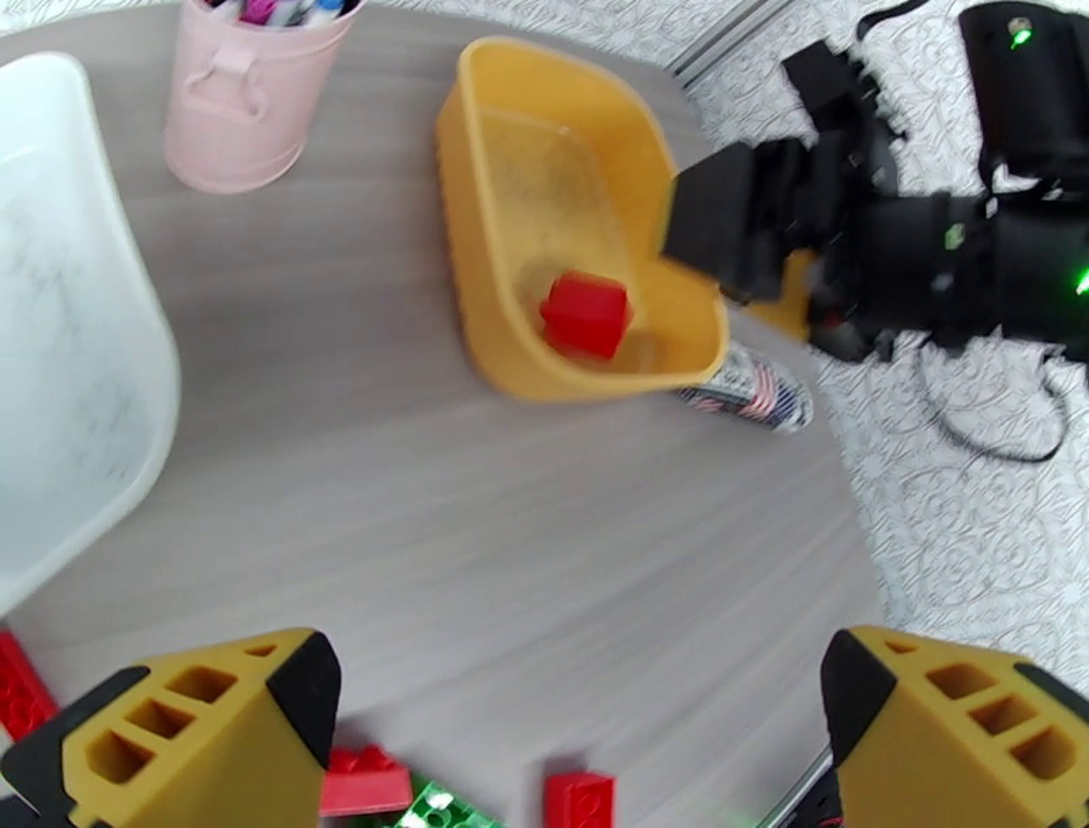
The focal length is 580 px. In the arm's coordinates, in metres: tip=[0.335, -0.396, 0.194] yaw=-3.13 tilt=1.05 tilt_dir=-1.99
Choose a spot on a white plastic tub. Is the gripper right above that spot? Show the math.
White plastic tub: at (89, 357)
Going straight down, the gripper lands at: (328, 648)
Gap right in the picture ≈ -0.139 m
Gap up in the picture ≈ 0.104 m
Picture right, in the arm's axes = (cos(yaw), sin(yaw)) = (cos(-3.13), sin(-3.13)) = (-1.000, -0.012)
Picture up, in the arm's axes = (-sin(yaw), cos(yaw)) = (0.012, -1.000)
Move = gap right × picture right + gap up × picture up = -0.139 × (-1.000, -0.012) + 0.104 × (0.012, -1.000) = (0.140, -0.102) m
Target = tip + move = (0.335, -0.396) + (0.140, -0.102) = (0.475, -0.498) m
Distance to move = √(0.140² + (-0.102)²) = 0.173 m
Lined up (within 0.02 m)? 0.173 ≥ 0.02, so no
